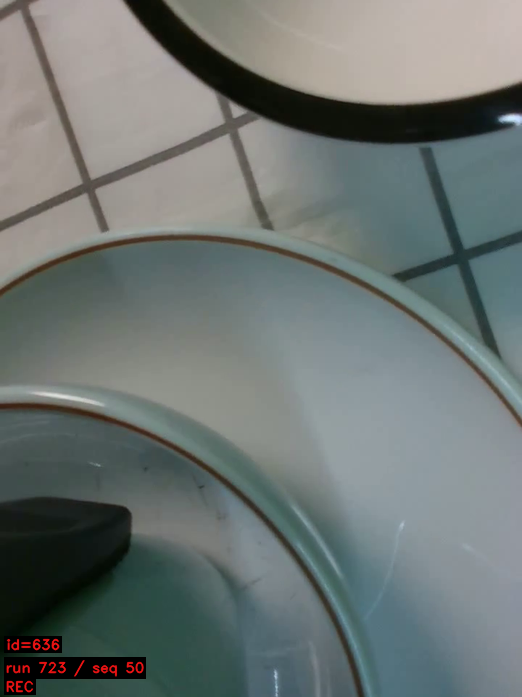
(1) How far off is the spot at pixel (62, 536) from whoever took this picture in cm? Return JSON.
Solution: {"value_cm": 9.4}
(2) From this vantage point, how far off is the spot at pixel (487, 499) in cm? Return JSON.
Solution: {"value_cm": 14.2}
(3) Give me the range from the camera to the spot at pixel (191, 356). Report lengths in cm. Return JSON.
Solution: {"value_cm": 15.1}
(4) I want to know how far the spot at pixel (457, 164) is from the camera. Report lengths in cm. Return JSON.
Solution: {"value_cm": 13.6}
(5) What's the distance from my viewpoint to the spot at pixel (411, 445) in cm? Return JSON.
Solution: {"value_cm": 14.6}
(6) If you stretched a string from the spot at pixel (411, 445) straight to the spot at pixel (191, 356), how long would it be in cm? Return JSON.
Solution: {"value_cm": 5.3}
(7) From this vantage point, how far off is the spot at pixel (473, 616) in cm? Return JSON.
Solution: {"value_cm": 14.8}
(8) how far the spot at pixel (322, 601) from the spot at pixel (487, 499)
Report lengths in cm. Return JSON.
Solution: {"value_cm": 4.4}
